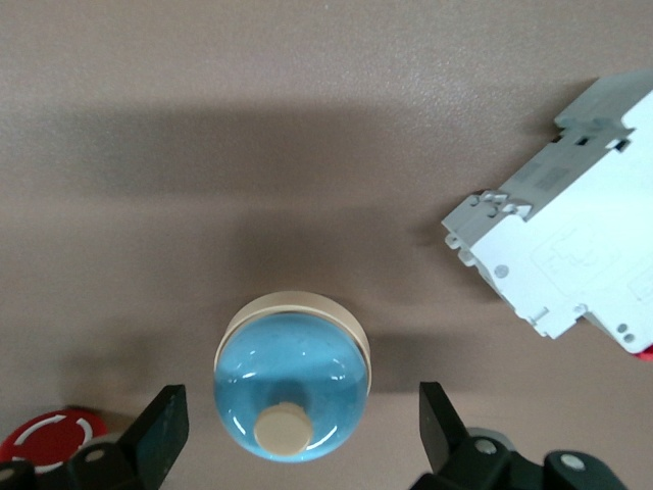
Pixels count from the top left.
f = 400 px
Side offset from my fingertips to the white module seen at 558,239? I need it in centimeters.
7.8 cm right

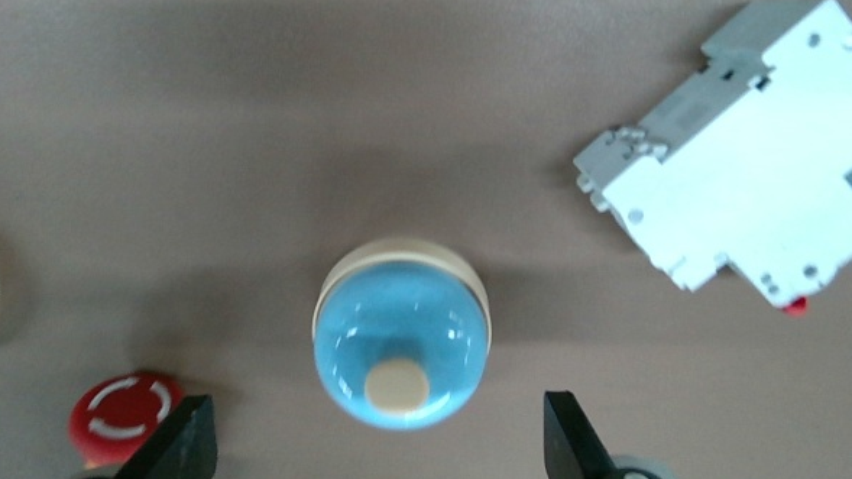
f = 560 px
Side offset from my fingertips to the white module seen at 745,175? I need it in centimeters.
10.1 cm right

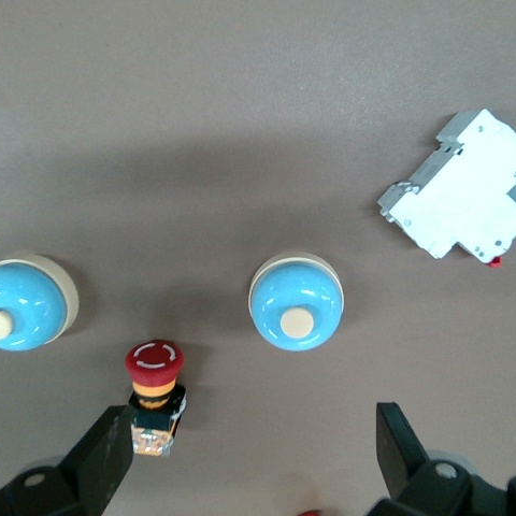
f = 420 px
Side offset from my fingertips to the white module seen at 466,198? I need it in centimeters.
11.5 cm right

